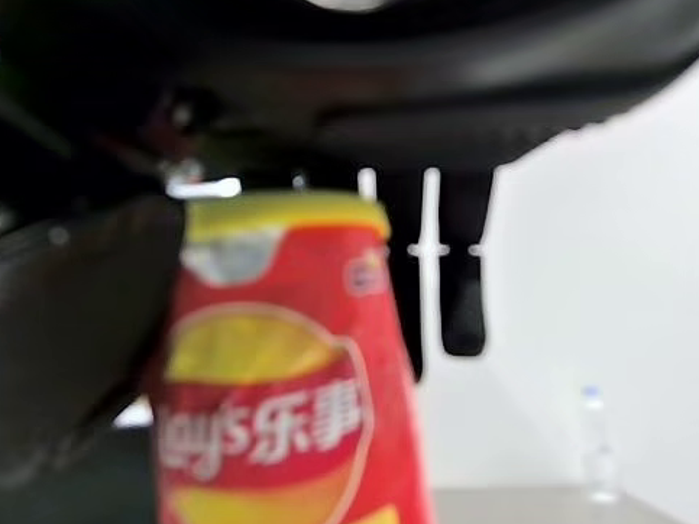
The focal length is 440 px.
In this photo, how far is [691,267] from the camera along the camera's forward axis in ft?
2.56

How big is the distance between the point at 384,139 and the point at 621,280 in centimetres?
88.2

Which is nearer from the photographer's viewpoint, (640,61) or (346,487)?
(640,61)

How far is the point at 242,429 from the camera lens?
8.1cm

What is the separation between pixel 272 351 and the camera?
0.264ft

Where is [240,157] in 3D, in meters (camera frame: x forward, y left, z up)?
(0.079, 0.019, 0.018)

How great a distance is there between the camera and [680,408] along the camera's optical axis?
0.81 meters

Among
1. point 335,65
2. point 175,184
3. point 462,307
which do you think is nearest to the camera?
point 335,65

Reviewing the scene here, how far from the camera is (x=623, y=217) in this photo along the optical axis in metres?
0.78

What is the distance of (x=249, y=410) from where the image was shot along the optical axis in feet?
0.27

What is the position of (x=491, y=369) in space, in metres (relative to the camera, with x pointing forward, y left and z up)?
(0.845, -0.281, -0.213)

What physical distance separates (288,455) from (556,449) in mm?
949

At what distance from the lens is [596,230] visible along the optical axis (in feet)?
2.57

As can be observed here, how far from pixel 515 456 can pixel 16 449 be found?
3.171 feet

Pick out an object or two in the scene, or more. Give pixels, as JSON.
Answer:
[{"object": "red crisp can", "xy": [288, 445]}]

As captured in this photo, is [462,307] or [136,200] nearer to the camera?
[136,200]

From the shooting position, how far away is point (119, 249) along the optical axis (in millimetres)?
72
